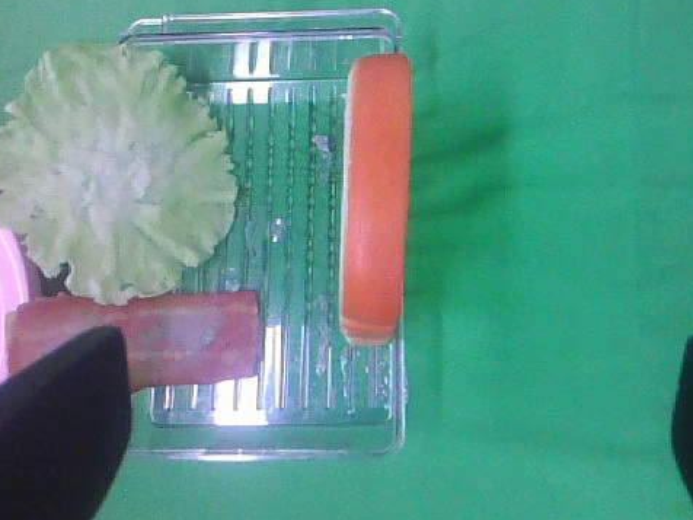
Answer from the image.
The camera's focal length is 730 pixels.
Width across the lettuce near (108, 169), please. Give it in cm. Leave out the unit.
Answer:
10.7
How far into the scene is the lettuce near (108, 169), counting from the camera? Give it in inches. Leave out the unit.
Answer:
12.7
